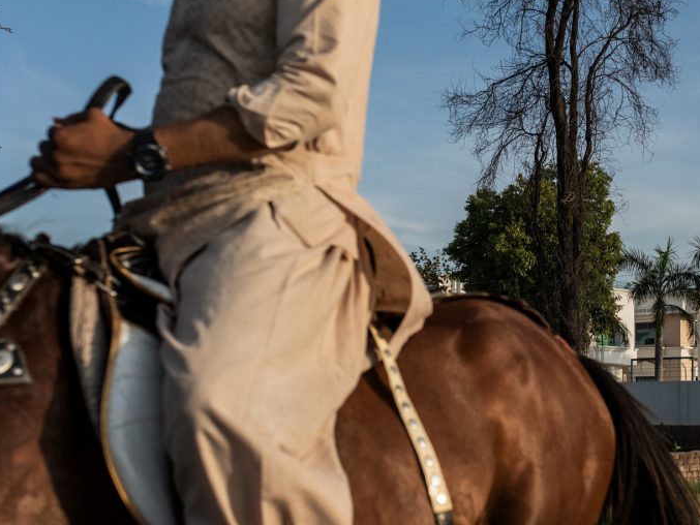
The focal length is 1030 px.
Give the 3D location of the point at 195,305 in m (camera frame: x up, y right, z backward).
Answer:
(-0.09, -0.33, -2.29)

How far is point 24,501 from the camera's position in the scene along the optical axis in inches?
84.0

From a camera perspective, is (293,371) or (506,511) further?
(506,511)

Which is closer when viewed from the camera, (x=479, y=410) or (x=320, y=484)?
(x=320, y=484)

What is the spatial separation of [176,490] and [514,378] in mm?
1076

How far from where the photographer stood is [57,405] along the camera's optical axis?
2.24 meters

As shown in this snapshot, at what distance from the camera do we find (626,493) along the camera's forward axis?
132 inches

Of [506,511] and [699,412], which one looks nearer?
[506,511]

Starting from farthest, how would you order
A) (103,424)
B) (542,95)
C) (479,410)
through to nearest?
(542,95), (479,410), (103,424)

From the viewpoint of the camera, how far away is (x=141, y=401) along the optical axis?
2.23m

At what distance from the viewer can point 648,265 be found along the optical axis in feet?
143

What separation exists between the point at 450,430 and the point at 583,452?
0.60m

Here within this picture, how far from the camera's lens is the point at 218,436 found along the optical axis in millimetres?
2159

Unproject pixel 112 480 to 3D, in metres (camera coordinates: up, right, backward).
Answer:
(-0.45, -0.49, -2.18)

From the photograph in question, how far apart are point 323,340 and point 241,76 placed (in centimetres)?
67

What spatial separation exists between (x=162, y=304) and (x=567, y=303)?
39.6ft

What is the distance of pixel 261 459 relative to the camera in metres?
2.17

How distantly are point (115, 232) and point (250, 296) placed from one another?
49 cm

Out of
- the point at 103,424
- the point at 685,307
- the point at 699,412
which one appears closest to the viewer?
the point at 103,424

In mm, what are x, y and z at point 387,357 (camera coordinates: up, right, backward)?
(-240, 95, -2621)

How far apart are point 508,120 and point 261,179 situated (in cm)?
1222

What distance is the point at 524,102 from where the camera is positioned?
14204 millimetres

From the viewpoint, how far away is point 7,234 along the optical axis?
8.22 feet
